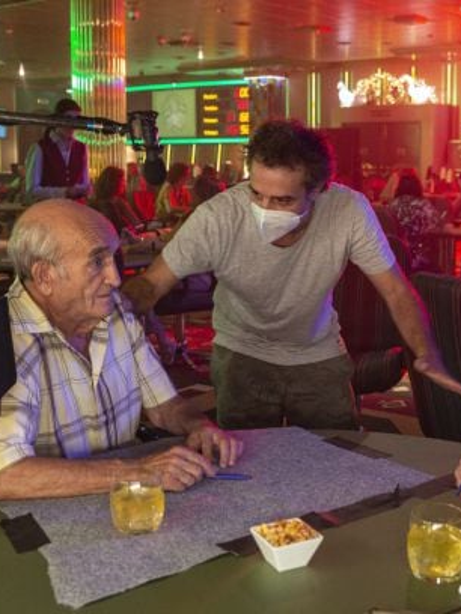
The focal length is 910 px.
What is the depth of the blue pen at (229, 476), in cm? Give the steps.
Opposite edges: (211, 476), (251, 477)
Physical size parallel to the image plane: about 7.9 cm
Apparent size = sqrt((251 - 211)^2 + (477 - 476)^2) = 40 px
Depth = focal length * physical size / apparent size = 910 * 7.9 / 40 = 179.7 cm
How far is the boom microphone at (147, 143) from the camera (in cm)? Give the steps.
Opposite edges: (140, 110), (153, 186)
Physical size parallel to the image plane: about 15.2 cm
Apparent size = sqrt((153 - 140)^2 + (186 - 110)^2) = 77 px
Depth = focal length * physical size / apparent size = 910 * 15.2 / 77 = 179.6 cm
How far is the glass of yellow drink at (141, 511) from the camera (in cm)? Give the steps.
Opposite edges: (110, 508), (165, 508)
Physical size parallel to the image plane: about 9.3 cm
Apparent size = 165 - 110 = 55 px
Depth = focal length * physical size / apparent size = 910 * 9.3 / 55 = 153.9 cm
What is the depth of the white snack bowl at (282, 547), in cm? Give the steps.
Opposite edges: (251, 536), (323, 536)
Physical size parallel to the image plane: about 11.0 cm
Apparent size = 323 - 251 = 72 px
Depth = focal length * physical size / apparent size = 910 * 11.0 / 72 = 139.0 cm
